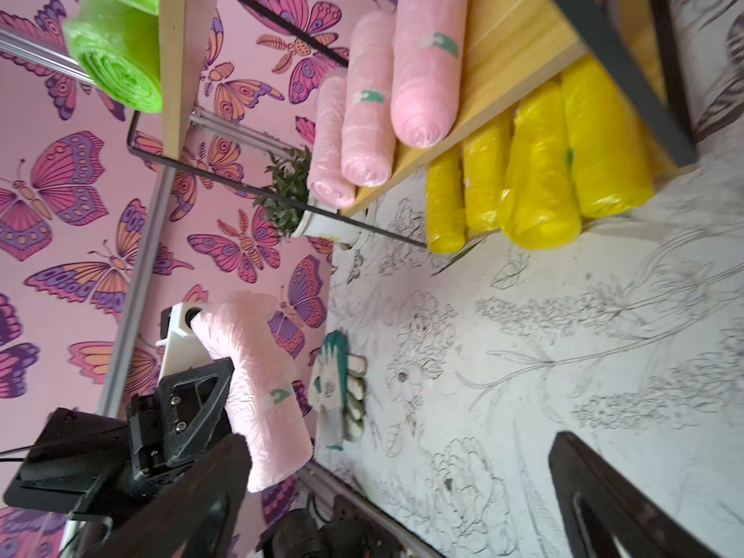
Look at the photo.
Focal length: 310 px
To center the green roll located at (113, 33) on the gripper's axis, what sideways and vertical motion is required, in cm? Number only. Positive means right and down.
(-16.7, -12.3)
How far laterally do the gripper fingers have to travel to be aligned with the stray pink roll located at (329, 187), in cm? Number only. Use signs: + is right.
-7.3
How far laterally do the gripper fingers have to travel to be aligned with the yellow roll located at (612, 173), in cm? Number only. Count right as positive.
16.9
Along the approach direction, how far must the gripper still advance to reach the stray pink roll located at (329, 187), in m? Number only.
0.264
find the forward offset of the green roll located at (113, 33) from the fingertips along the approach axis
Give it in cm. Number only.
15.7
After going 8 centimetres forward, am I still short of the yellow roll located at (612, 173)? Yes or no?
Yes.
